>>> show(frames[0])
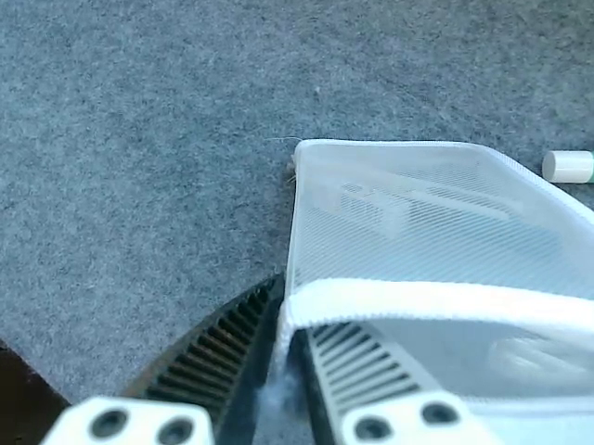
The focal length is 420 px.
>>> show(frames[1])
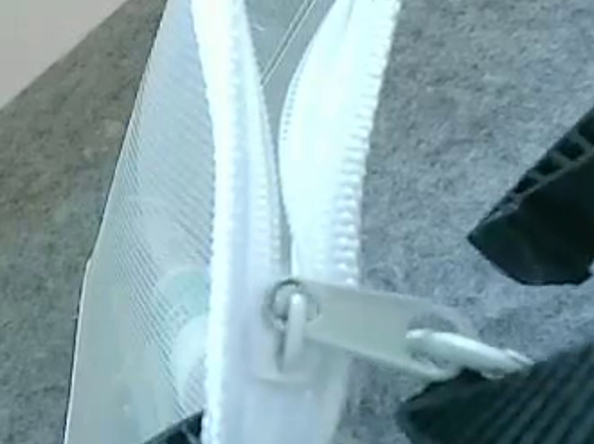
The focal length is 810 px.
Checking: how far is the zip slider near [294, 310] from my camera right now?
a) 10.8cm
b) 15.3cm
a
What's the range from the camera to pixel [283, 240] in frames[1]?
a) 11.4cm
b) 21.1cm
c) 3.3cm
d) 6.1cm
a
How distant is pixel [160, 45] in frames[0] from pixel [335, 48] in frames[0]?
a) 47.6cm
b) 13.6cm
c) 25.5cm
b
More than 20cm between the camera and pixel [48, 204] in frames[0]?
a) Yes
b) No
a
